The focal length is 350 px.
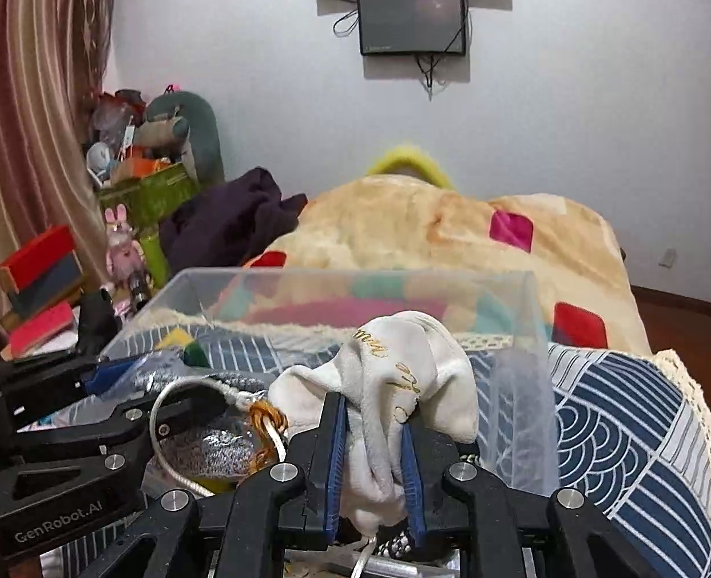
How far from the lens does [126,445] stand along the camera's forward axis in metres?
0.09

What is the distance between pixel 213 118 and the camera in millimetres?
1465

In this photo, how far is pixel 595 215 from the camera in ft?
2.06

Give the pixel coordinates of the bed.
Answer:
(632,415)

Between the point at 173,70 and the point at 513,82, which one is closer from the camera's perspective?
the point at 513,82

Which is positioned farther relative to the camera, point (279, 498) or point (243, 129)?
point (243, 129)

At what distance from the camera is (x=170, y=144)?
143.6 cm

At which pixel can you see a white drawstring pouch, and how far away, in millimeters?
[403,375], 105 millimeters

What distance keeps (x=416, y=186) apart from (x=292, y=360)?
58.0 cm

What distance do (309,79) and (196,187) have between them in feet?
2.38

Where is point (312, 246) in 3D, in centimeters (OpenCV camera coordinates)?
(-7.9, -7.7, 64.1)

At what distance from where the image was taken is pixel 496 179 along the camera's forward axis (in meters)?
1.33

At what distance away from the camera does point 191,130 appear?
4.706 feet

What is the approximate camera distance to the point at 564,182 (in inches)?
48.21

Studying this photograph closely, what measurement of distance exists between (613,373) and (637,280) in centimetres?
161.5

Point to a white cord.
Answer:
(154, 429)

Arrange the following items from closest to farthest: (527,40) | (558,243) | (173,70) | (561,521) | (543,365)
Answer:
(561,521) → (543,365) → (558,243) → (527,40) → (173,70)

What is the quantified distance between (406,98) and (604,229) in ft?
3.17

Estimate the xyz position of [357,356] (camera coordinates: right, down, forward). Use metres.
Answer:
(0.001, 0.023, 0.119)

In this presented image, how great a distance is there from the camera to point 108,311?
0.65m
